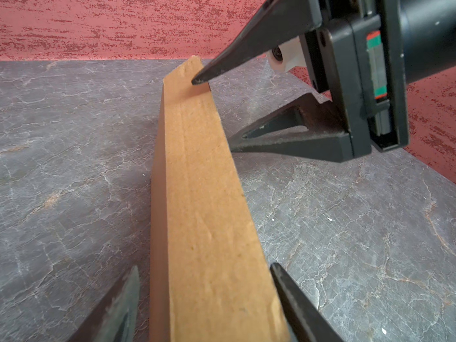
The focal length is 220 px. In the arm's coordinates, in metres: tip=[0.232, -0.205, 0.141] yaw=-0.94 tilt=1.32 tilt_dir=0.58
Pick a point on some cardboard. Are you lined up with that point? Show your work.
Cardboard: pixel (215, 305)
Where the gripper would land if it went straight down: (201, 279)
Offset right in the picture ≈ 0.001 m
Offset up in the picture ≈ -0.014 m
Picture right, in the arm's axes = (cos(yaw), sin(yaw)) = (cos(-0.94), sin(-0.94)) = (0.590, -0.808)
Picture up, in the arm's axes = (-sin(yaw), cos(yaw)) = (0.808, 0.590)
Move = offset right · picture right + offset up · picture up = 0.001 · (0.590, -0.808) + (-0.014) · (0.808, 0.590) = (-0.011, -0.009) m
New position = tip + move = (0.232, -0.205) + (-0.011, -0.009) = (0.221, -0.214) m
Length of the move = √((-0.011)² + (-0.009)²) = 0.014 m
Lined up (within 0.02 m)? 0.014 < 0.02, so yes
